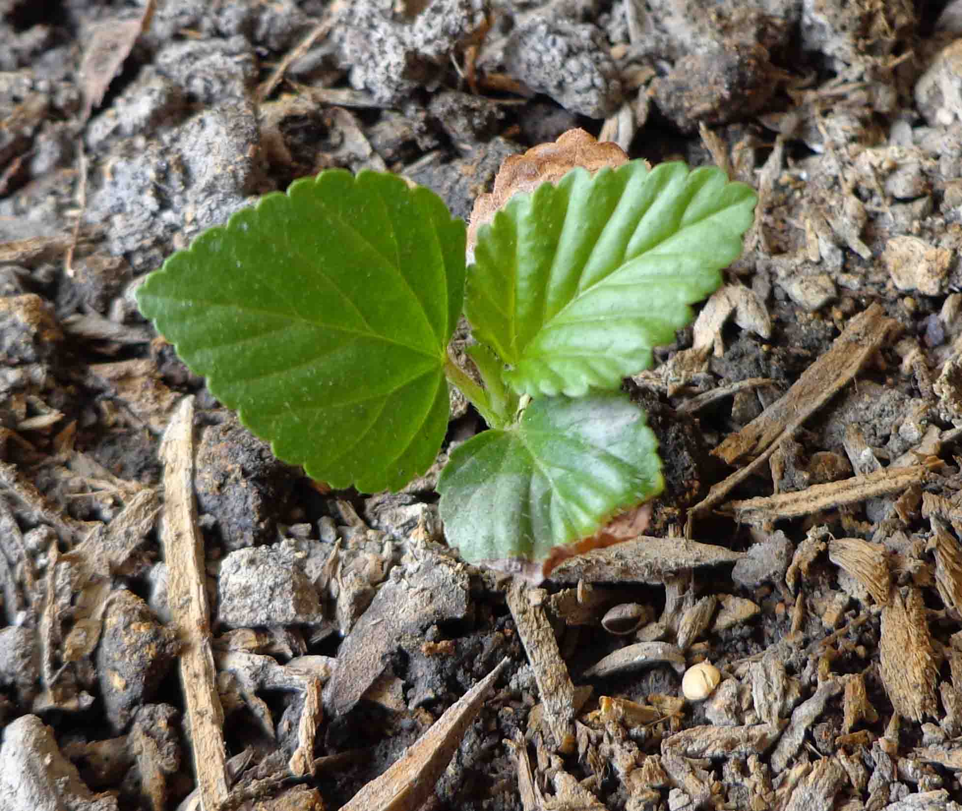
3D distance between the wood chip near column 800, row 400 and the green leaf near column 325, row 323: 45 mm
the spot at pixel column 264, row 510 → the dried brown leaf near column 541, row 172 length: 38 mm
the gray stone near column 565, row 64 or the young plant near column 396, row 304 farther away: the gray stone
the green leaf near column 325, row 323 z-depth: 106 mm
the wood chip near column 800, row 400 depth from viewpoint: 126 mm
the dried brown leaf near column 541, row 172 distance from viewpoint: 122 mm
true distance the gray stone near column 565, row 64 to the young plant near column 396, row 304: 49 mm
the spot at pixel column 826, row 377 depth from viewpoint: 127 mm
